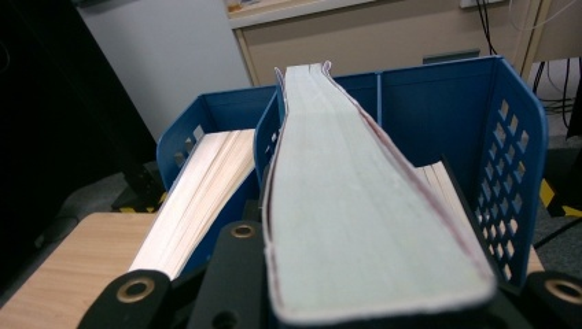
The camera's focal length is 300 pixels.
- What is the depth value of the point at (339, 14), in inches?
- 47 inches
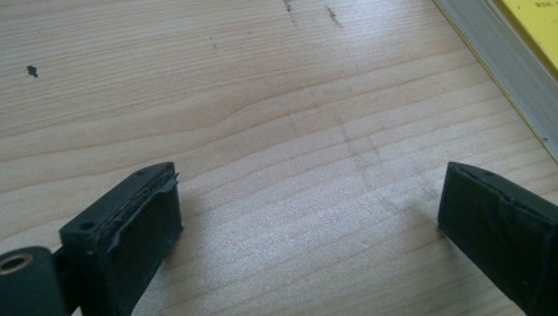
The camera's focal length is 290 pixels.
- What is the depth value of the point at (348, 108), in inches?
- 5 inches
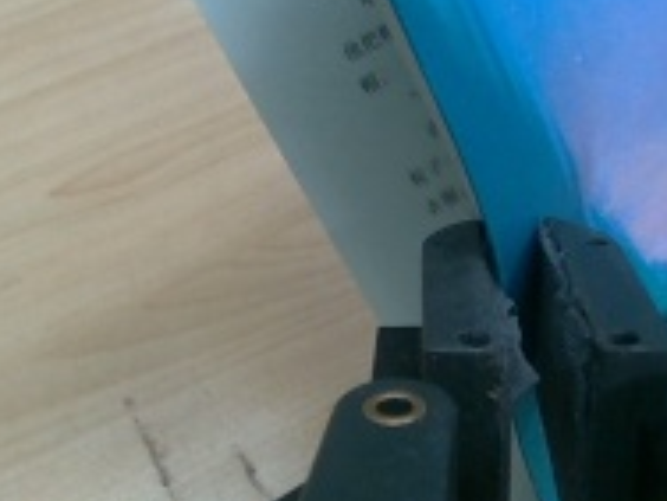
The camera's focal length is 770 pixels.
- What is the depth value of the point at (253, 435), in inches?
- 9 inches
